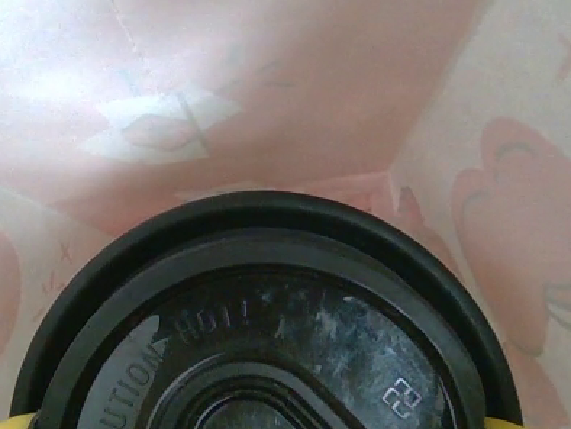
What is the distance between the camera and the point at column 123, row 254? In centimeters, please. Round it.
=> Around 9 centimeters.
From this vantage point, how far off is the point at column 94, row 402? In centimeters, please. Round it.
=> 8 centimeters from the camera.
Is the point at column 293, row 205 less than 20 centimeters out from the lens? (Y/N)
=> Y.
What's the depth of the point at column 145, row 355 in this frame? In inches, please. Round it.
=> Depth: 3 inches.
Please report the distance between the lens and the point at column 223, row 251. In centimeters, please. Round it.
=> Around 9 centimeters.
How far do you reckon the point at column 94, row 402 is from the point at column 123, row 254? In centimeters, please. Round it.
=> 2 centimeters
